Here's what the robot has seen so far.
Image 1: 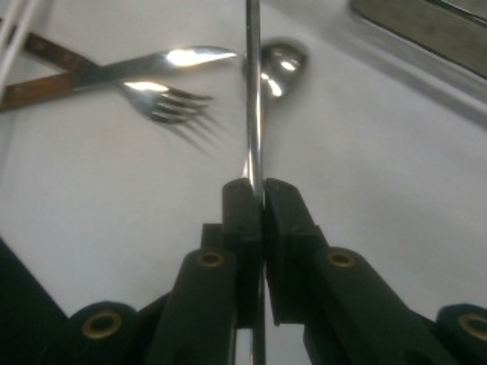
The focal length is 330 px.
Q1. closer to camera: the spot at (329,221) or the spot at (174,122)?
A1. the spot at (329,221)

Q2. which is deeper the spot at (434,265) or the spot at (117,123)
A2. the spot at (117,123)

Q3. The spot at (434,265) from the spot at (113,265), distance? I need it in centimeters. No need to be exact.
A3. around 16cm

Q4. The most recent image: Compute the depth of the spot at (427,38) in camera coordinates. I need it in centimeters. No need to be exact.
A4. around 17cm

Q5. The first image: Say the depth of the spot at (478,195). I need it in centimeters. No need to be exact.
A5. around 16cm

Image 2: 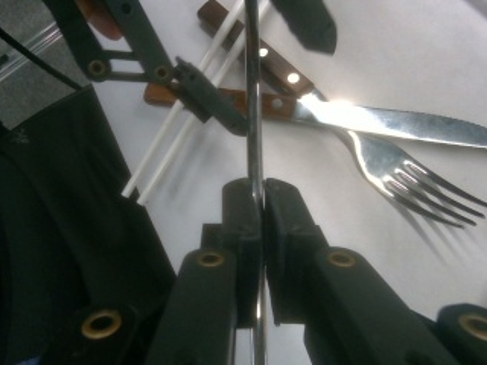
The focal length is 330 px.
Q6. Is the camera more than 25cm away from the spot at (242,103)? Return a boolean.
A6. false

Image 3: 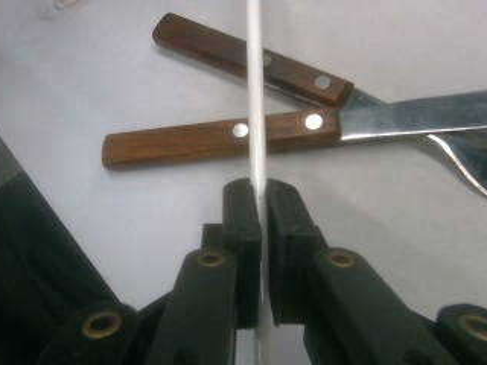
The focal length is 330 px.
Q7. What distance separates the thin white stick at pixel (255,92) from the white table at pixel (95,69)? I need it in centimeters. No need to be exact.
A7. around 10cm

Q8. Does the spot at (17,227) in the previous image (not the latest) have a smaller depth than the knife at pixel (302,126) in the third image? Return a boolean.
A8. false

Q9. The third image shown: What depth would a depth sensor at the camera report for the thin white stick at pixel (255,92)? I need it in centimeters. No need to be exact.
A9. around 11cm

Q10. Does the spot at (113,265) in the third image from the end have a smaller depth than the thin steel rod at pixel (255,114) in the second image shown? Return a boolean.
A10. false

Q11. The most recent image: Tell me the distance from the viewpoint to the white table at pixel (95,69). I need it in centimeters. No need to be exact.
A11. around 17cm

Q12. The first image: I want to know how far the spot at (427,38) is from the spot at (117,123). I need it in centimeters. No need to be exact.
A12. around 18cm

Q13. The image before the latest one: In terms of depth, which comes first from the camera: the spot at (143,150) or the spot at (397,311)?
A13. the spot at (397,311)

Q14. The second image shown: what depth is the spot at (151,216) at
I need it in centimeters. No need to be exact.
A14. around 20cm

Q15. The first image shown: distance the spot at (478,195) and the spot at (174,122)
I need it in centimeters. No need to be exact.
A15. around 16cm

